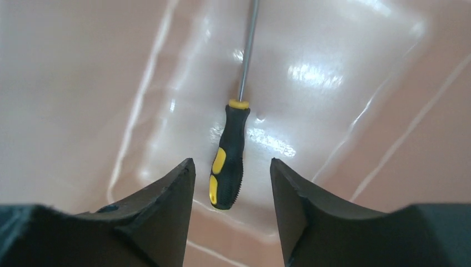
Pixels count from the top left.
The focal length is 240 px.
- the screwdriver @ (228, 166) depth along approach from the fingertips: 3 centimeters.
